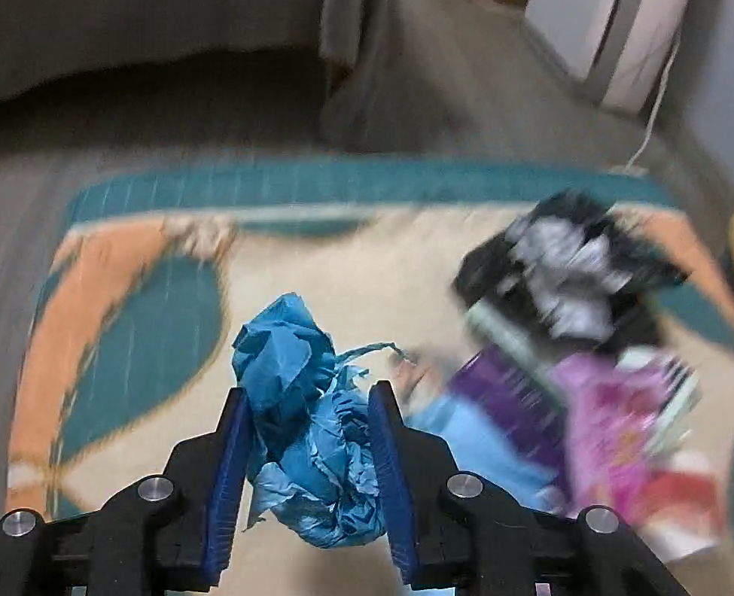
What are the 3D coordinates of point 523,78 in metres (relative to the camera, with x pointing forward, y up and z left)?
(0.981, 0.518, -0.389)

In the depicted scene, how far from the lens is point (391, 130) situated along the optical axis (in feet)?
2.514

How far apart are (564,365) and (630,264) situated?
0.309ft

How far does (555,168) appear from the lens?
0.352 meters

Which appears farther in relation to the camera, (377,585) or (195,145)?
(195,145)

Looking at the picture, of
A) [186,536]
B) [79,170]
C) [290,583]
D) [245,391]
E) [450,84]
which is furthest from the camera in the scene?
[450,84]

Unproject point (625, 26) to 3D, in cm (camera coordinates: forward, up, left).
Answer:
(78.9, 59.2, -60.0)

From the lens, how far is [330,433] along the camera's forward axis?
114mm

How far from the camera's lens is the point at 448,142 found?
766 mm

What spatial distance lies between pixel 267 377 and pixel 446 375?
158 mm

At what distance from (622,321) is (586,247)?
46mm

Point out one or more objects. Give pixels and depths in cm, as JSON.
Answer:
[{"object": "crumpled blue paper wad", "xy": [304, 430], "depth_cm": 11.4}, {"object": "patterned rug", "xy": [132, 332], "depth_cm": 23.4}]

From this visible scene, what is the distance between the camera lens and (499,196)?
32.5 centimetres

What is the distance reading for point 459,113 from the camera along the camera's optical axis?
83.1 cm

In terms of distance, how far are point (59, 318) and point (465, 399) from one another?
0.231m

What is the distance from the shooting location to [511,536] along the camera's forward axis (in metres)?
0.067

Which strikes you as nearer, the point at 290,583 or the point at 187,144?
the point at 290,583

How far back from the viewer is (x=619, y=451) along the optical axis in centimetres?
18.3
